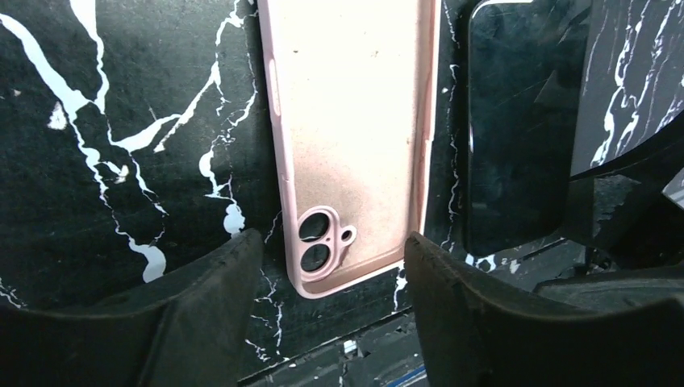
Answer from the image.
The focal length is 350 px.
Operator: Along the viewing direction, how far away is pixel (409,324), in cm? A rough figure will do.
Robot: 24 centimeters
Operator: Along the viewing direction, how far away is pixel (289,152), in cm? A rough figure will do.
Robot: 14 centimeters
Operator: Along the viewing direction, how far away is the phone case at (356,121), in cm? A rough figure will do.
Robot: 15 centimeters
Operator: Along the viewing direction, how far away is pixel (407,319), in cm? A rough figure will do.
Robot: 24 centimeters
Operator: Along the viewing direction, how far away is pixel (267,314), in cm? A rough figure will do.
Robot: 17 centimeters
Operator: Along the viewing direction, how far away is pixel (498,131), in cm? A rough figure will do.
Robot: 19 centimeters
